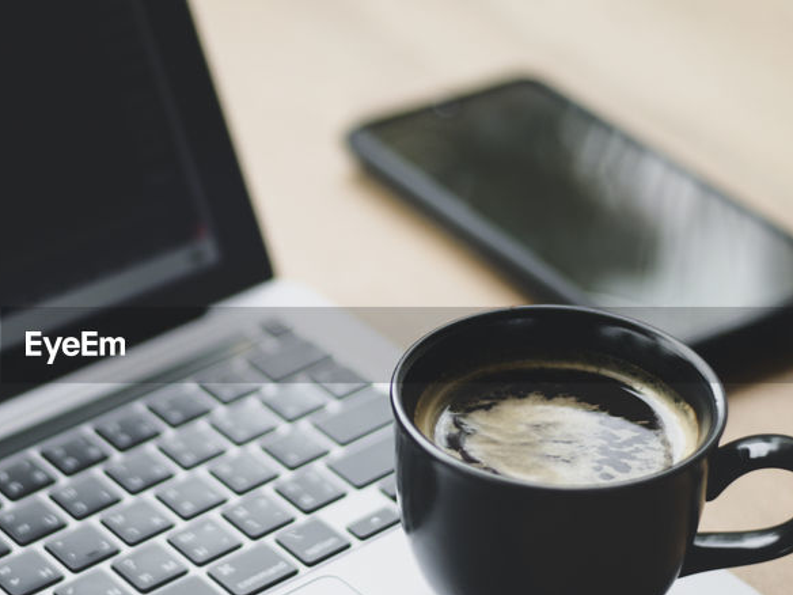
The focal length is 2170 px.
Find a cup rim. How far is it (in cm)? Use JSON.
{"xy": [549, 309], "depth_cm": 54.0}
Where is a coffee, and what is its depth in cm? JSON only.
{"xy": [560, 420], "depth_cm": 53.8}
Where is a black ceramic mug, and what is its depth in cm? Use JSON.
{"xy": [579, 529], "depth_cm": 49.2}
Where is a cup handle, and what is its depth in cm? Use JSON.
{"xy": [776, 534], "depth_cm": 51.9}
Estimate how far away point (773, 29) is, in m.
0.850
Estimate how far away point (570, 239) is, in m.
0.681
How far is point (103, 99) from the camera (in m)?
0.622
